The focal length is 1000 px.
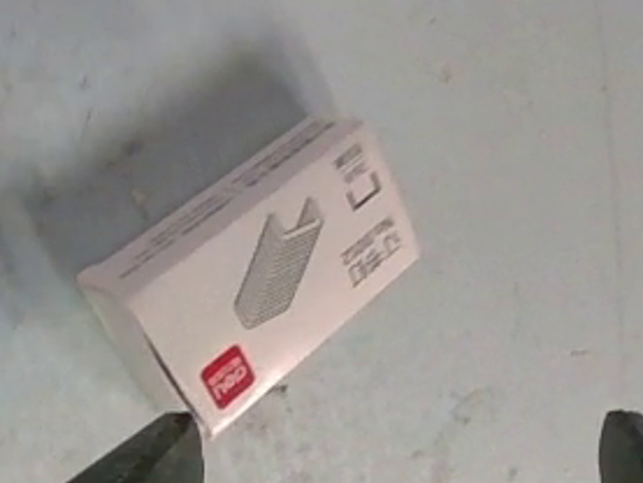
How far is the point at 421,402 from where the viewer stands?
0.715 ft

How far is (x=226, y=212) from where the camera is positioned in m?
0.166

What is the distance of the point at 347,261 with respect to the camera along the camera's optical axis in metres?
0.177

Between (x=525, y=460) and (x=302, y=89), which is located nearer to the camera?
(x=302, y=89)

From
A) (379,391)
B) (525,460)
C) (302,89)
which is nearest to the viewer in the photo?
(302,89)

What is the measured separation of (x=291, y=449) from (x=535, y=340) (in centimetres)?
7.5

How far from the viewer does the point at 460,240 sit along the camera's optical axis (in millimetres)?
220

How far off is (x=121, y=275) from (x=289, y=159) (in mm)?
36

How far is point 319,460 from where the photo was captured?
201 mm

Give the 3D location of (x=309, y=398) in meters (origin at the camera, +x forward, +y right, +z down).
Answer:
(0.198, -0.002, 0.031)

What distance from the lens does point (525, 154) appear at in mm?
230

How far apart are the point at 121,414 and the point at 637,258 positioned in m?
0.152

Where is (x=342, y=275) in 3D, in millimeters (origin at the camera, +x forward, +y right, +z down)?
(177, 4, 6)

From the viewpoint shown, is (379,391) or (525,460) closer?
(379,391)

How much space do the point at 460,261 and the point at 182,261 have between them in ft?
0.269

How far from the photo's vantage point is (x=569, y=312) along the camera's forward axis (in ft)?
0.815

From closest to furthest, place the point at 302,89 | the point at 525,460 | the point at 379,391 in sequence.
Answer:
the point at 302,89 → the point at 379,391 → the point at 525,460

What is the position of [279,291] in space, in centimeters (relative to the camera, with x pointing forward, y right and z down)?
(16.9, -0.7, 0.9)

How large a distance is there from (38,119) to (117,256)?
0.081 ft

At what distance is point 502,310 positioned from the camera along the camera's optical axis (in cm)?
23.2

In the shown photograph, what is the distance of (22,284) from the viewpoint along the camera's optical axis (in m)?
0.159
